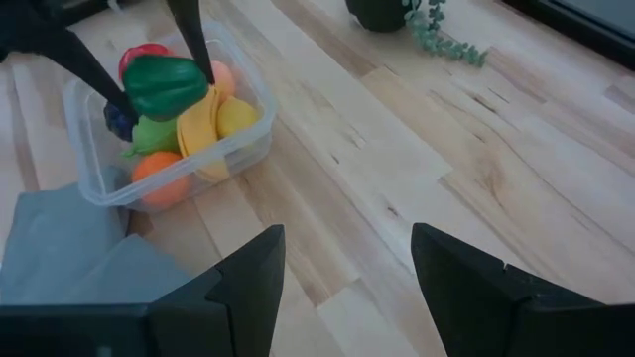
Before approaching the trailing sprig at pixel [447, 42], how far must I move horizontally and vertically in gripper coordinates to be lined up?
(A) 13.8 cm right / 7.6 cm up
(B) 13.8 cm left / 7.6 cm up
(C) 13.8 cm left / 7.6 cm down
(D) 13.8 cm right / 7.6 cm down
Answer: A
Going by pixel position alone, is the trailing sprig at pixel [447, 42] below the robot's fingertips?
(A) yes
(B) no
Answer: B
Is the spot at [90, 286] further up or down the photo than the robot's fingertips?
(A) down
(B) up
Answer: A
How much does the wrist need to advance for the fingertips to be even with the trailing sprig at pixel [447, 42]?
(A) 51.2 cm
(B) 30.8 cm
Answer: B
